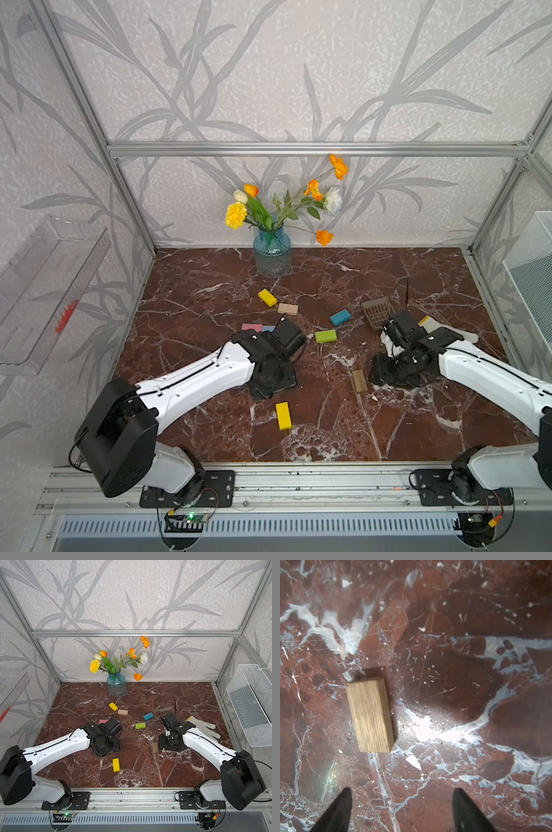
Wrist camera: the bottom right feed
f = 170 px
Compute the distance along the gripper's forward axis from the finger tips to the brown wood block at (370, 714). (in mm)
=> Approximately 58mm.
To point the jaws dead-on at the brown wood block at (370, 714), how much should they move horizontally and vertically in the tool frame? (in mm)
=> Just 27mm left and 12mm up.
